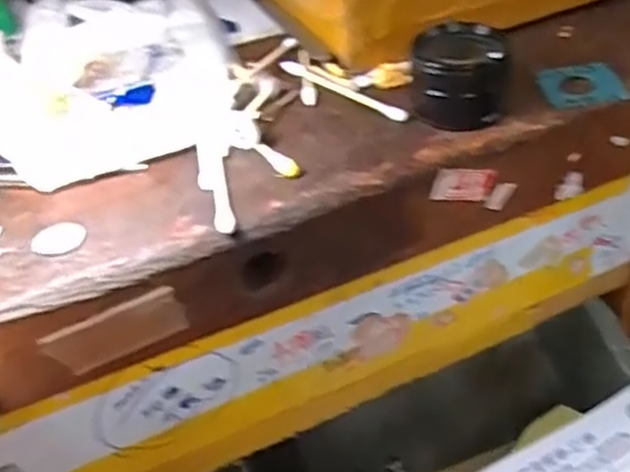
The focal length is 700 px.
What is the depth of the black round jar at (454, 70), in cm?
28.6
